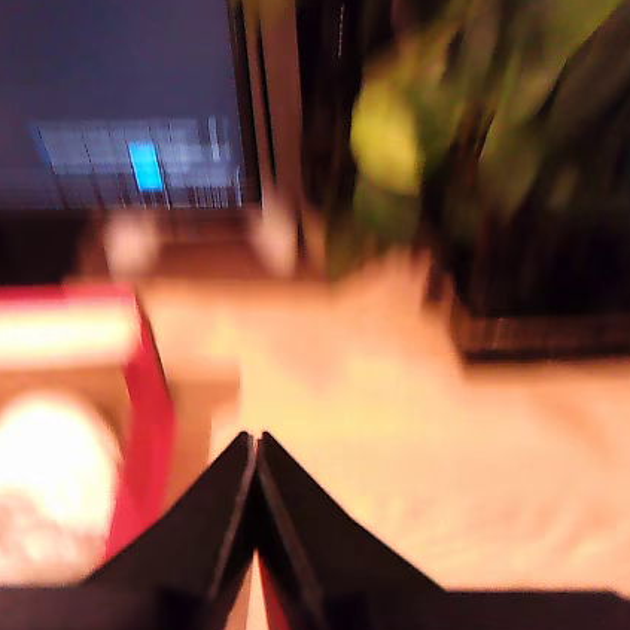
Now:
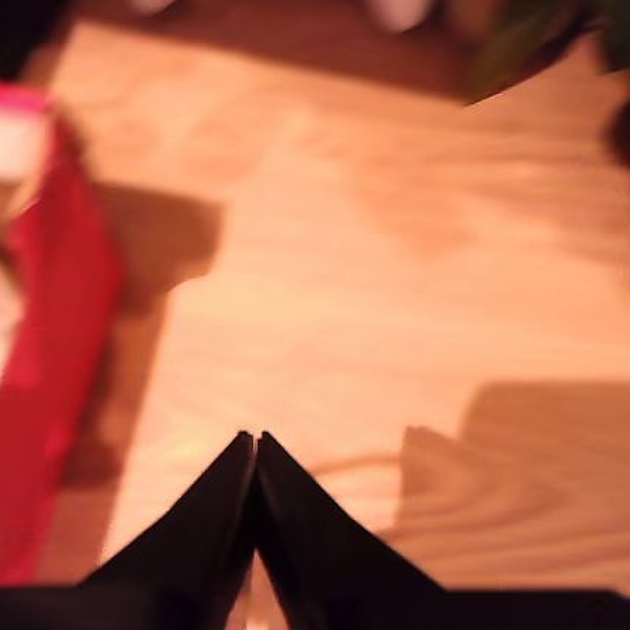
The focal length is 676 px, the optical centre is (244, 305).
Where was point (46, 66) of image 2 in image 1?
hidden
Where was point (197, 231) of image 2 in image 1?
[173, 389]
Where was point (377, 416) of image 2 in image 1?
hidden
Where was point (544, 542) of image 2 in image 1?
[432, 540]
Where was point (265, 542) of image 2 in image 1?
on the gripper
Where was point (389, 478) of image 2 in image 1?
hidden
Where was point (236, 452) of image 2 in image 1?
on the gripper
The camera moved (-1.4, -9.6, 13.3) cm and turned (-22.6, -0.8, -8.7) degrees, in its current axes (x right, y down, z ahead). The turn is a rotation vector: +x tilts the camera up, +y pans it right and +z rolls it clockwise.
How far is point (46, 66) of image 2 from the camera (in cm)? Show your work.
Match in image 1: hidden, so can't triangulate
Estimated depth ≈ 36.3 cm
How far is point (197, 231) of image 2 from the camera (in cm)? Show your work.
Match in image 1: (173, 389)
Lens distortion: small
Corrected for the turn = (173, 389) rotated by (22.6, 0.8, 8.7) degrees = (189, 107)
Disparity in y = 107 − 231 = -124 px
Pixels from centre = 107 − 305 = -198 px
Depth = (focal length × move down − pixels from centre × move ahead) / disparity = (676 × (-9.6) − (-198) × 13.3) / (-124) = (-6489.6 − (-2633.4)) / (-124) = -3856.2 / (-124) = 31.1 cm
